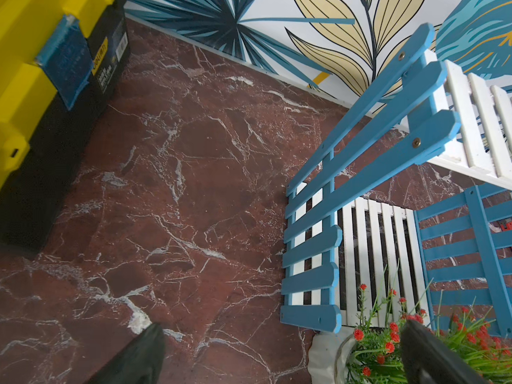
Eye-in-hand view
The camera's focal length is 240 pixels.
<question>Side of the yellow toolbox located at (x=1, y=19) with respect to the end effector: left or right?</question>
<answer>left</answer>
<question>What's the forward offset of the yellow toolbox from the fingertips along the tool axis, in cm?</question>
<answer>15.5 cm</answer>
